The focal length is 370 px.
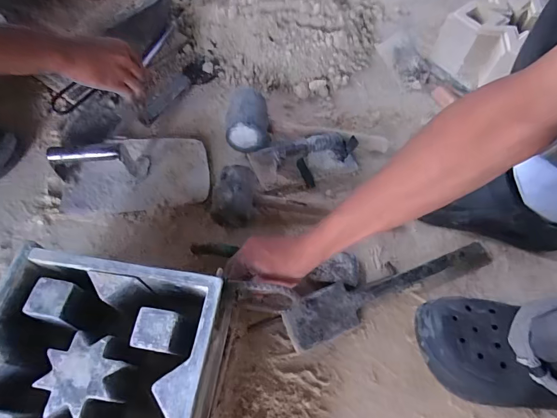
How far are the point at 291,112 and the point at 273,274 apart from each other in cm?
37.9

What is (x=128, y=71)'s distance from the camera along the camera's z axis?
57.4cm

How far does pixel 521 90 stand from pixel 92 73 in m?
0.536

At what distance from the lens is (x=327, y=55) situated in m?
0.744

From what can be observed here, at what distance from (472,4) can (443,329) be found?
63.1 cm

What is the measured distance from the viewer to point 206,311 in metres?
0.377

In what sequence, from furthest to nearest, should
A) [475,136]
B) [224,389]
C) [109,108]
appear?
[109,108] > [224,389] > [475,136]

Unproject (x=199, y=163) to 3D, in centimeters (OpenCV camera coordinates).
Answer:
(-13.3, -7.6, 61.8)

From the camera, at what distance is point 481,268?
56.8 centimetres

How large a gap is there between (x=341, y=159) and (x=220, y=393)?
0.401 meters

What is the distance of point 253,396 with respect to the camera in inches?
17.87

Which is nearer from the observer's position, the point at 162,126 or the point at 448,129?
the point at 448,129

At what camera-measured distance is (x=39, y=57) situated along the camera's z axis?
1.595 ft

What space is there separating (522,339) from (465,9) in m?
0.636

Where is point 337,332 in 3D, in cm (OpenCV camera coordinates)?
(7.8, 16.3, 48.8)

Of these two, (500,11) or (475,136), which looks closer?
(475,136)

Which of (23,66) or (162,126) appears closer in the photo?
(23,66)

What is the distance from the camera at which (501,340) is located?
0.434 m

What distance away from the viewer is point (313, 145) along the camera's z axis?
60.1 centimetres

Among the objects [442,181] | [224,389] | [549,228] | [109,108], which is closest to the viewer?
[442,181]

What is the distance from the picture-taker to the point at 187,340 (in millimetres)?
448

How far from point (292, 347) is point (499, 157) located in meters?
0.327

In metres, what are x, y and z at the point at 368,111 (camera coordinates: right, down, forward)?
(0.178, -0.194, 0.735)
